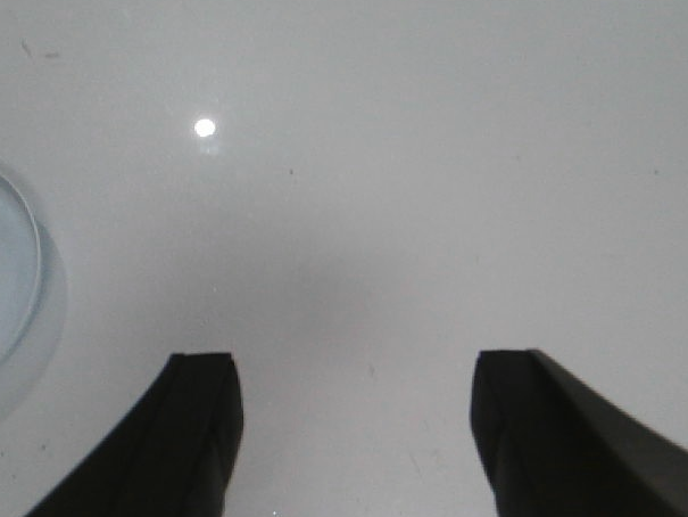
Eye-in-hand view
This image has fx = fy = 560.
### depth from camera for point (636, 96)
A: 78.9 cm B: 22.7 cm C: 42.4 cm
C

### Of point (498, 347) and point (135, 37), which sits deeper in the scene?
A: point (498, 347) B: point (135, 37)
B

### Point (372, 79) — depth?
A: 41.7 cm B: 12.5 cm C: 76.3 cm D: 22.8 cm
A

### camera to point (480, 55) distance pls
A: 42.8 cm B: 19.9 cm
A

